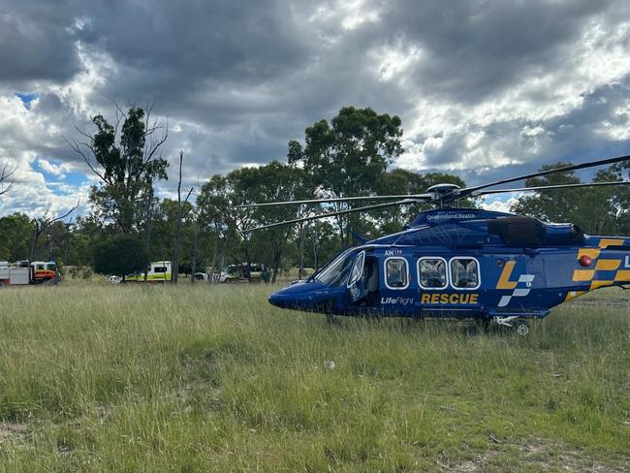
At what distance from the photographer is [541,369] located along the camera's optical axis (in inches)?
253

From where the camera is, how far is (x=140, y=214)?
35.8 m

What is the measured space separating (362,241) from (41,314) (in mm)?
7894

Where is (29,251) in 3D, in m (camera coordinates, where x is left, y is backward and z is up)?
(35.64, -57.09, -1.88)

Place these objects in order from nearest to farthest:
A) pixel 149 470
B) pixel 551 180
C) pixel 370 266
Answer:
pixel 149 470, pixel 370 266, pixel 551 180

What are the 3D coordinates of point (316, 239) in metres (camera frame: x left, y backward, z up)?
(-0.13, -41.50, -0.31)

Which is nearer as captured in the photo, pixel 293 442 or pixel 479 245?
pixel 293 442

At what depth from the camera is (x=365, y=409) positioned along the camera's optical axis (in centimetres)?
447

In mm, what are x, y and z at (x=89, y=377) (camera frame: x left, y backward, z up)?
(2772, -5625, -1735)

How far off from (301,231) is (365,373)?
93.1 ft

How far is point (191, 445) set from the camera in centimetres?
378

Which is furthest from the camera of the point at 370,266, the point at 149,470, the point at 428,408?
the point at 370,266

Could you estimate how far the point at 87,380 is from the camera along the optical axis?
553 centimetres

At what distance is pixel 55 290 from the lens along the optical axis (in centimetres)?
1961

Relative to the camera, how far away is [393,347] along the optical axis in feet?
23.6

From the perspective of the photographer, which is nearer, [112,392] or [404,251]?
[112,392]

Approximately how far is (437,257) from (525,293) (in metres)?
1.98

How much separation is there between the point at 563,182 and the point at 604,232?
9.33 meters

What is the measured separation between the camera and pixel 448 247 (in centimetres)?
934

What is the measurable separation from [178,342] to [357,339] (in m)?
2.97

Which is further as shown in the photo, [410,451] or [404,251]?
[404,251]

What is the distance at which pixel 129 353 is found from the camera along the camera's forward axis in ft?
22.9

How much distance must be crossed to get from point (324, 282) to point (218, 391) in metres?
3.96
